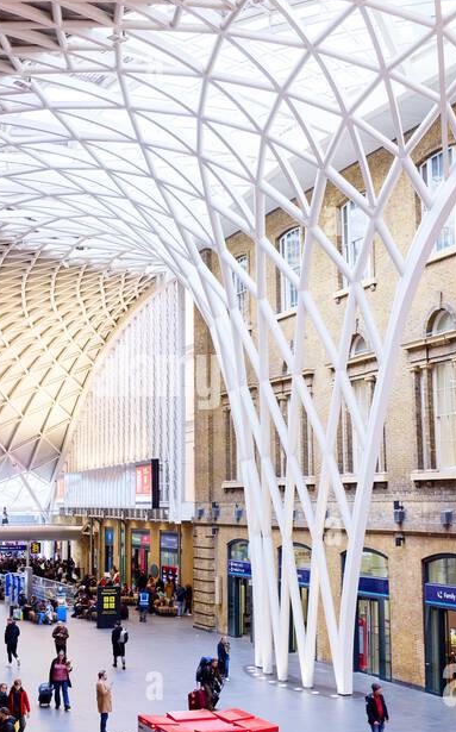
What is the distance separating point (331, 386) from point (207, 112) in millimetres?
10089

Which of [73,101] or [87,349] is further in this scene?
[87,349]

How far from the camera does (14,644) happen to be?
30.3 meters

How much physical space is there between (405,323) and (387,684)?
36.3 feet

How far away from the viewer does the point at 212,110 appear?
33.6 metres

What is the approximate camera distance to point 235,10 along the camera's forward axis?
23.2 meters

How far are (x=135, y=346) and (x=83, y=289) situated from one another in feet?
16.4

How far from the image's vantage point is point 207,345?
48.0 metres

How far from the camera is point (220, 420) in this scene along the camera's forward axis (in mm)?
45119

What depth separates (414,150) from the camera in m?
30.4

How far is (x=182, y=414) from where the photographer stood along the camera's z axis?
52722mm

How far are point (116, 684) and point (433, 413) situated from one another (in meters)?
11.9

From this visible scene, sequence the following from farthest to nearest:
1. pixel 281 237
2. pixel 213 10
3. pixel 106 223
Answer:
pixel 106 223, pixel 281 237, pixel 213 10

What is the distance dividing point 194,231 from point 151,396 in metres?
23.0

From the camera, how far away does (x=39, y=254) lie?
186ft

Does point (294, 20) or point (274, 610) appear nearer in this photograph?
point (294, 20)

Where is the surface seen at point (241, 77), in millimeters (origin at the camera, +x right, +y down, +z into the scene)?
(320, -7968, 28804)

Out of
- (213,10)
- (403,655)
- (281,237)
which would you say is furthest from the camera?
(281,237)

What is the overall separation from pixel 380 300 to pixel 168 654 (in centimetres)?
1406

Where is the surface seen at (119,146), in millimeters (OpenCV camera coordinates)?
(-3785, -7540, 35374)

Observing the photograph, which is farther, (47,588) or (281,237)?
(47,588)

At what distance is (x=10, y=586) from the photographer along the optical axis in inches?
2004

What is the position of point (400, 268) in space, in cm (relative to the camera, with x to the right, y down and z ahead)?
(426, -239, 2574)
